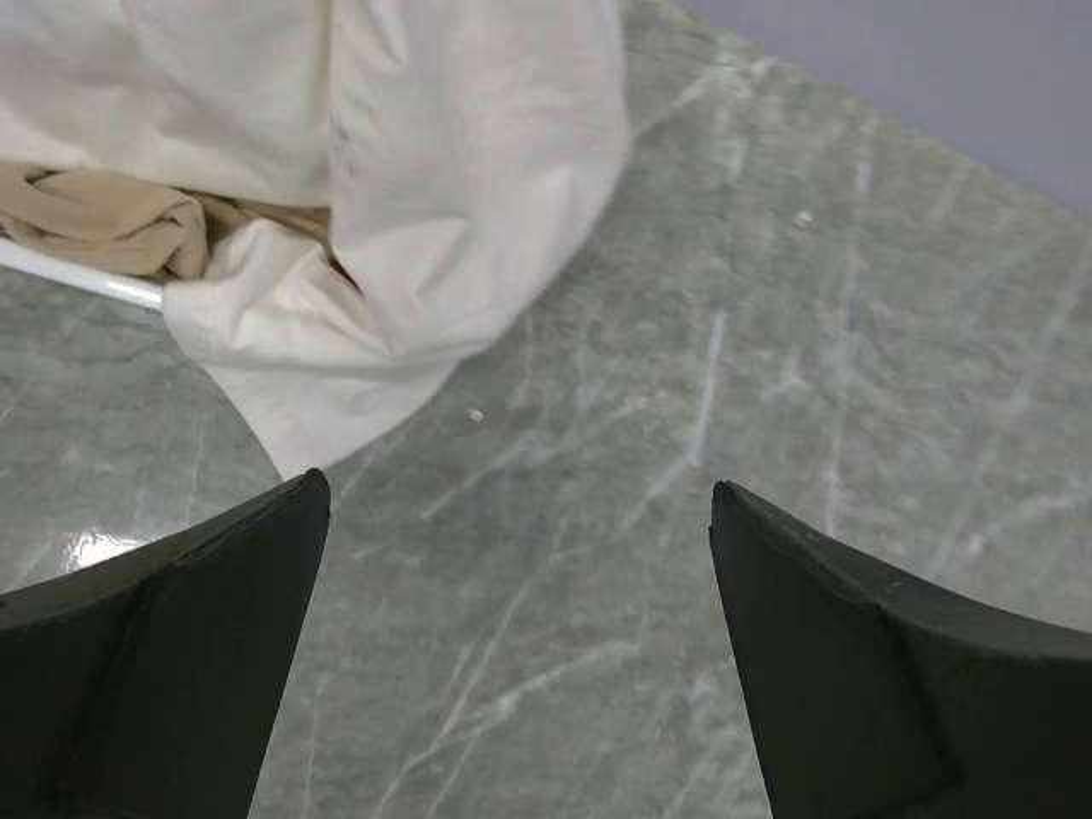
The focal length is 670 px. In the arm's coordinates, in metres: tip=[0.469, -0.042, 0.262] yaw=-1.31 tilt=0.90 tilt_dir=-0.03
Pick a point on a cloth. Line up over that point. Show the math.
Cloth: pixel (104, 220)
Going straight down, the gripper lands at: (393, 430)
Gap right in the picture ≈ -0.118 m
Gap up in the picture ≈ 0.085 m
Picture right, in the arm's axes = (cos(yaw), sin(yaw)) = (cos(-1.31), sin(-1.31)) = (0.258, -0.966)
Picture up, in the arm's axes = (-sin(yaw), cos(yaw)) = (0.966, 0.258)
Move = gap right × picture right + gap up × picture up = -0.118 × (0.258, -0.966) + 0.085 × (0.966, 0.258) = (0.052, 0.136) m
Goal = tip + move = (0.469, -0.042) + (0.052, 0.136) = (0.521, 0.094) m
Distance to move = √(0.052² + 0.136²) = 0.146 m
Lined up to begin with (within 0.02 m)? 0.146 ≥ 0.02, so no
